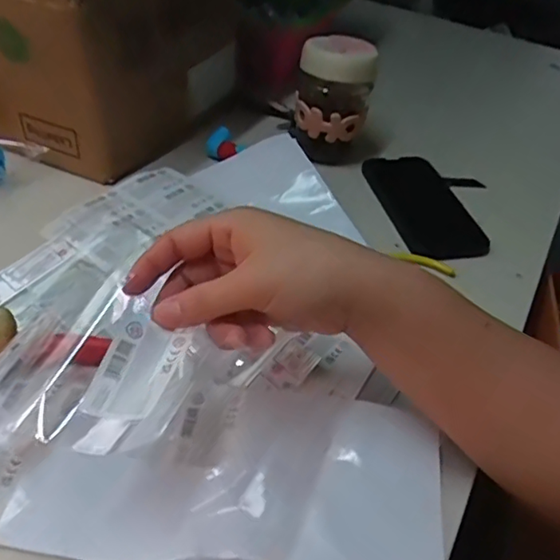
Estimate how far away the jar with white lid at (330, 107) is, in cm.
62.5
